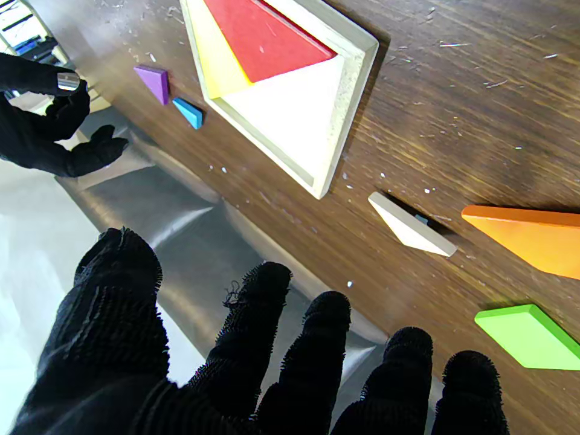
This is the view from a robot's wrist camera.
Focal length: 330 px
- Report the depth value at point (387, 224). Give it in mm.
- 264 mm
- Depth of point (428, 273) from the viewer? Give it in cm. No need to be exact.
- 27 cm
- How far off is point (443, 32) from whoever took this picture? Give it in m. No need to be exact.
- 0.14 m
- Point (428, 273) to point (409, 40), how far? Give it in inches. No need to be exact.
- 7 in
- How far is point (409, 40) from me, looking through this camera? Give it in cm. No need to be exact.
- 15 cm
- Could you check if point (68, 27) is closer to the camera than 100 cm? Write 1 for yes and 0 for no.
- 1
